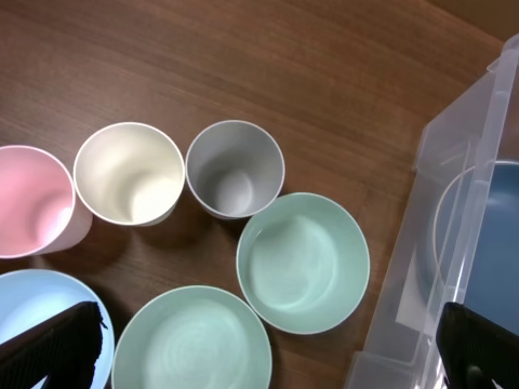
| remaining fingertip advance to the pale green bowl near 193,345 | 149mm. |
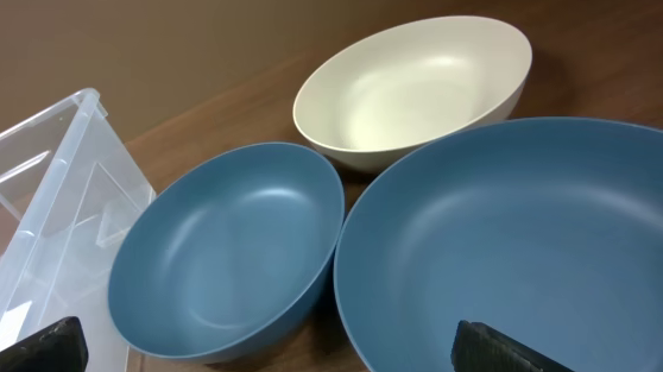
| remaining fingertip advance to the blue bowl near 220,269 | 207mm. |
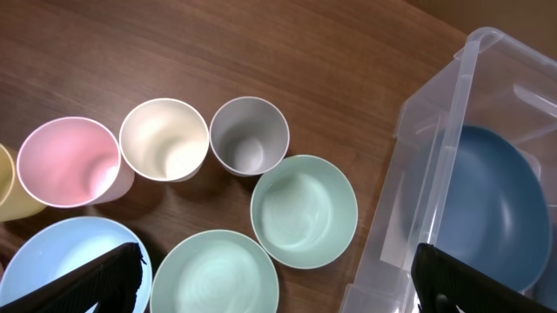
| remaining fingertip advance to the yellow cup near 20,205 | 124mm. |
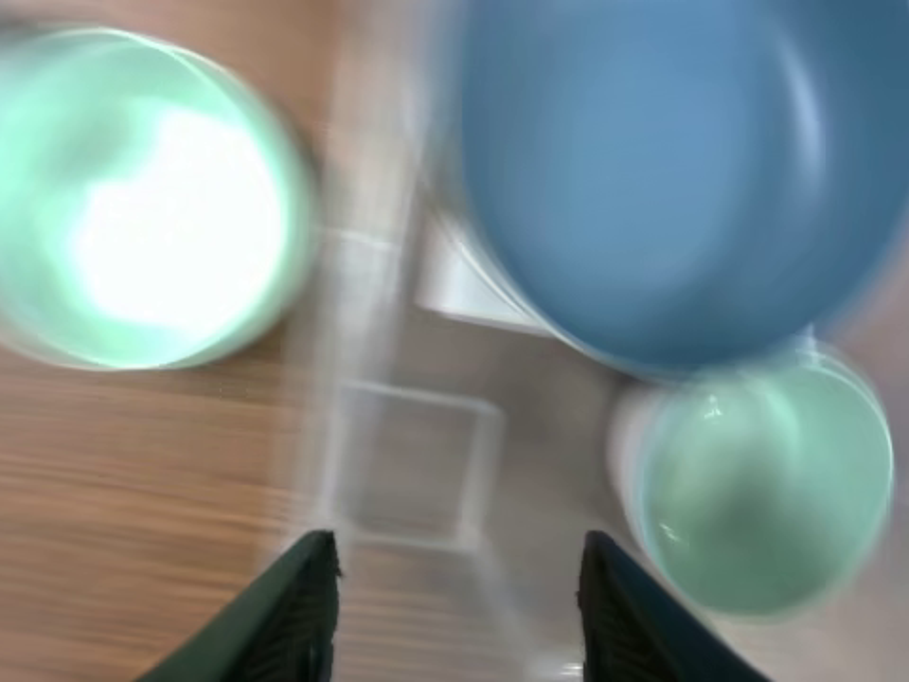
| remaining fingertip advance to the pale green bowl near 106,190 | 193mm. |
